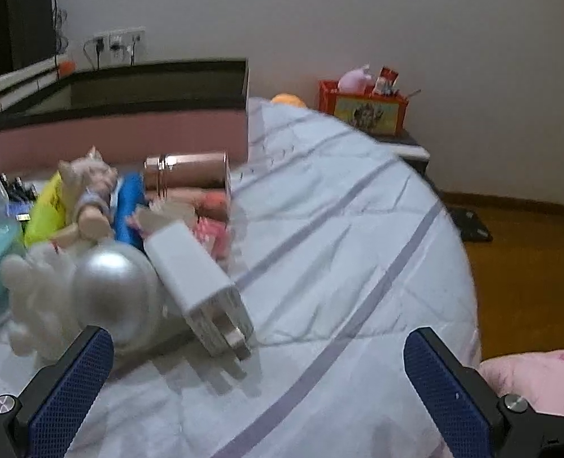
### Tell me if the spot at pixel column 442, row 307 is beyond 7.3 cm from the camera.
yep

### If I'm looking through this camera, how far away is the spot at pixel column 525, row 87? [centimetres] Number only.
134.9

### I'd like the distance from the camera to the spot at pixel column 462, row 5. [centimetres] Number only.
114.9

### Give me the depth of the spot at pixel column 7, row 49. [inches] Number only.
33.9

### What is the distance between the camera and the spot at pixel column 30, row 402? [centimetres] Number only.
6.0

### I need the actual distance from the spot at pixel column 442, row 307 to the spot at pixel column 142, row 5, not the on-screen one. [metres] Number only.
1.500

